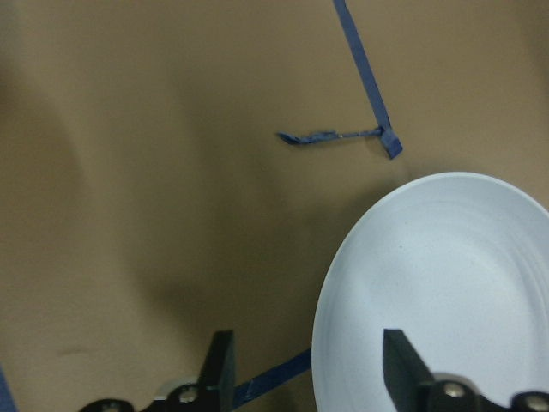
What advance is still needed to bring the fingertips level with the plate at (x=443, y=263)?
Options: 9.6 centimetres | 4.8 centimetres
9.6 centimetres
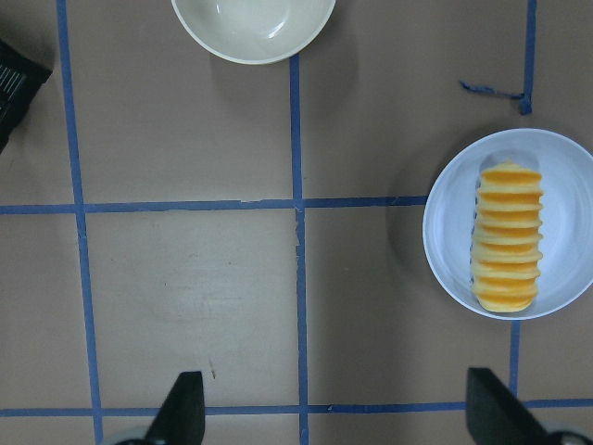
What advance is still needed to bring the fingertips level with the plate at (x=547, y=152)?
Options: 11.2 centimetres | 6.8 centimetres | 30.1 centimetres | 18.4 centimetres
30.1 centimetres
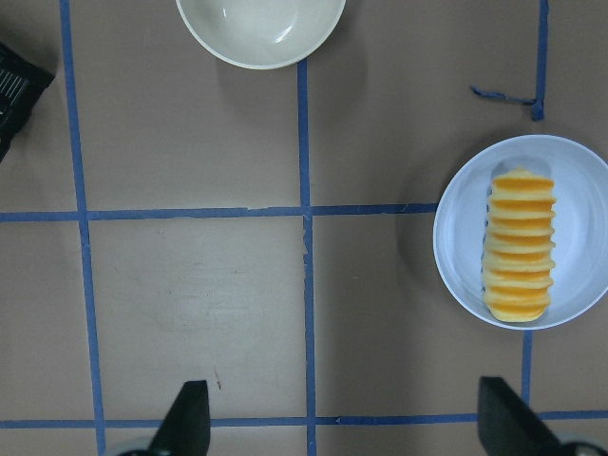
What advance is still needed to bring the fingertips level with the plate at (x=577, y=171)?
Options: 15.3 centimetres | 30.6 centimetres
30.6 centimetres
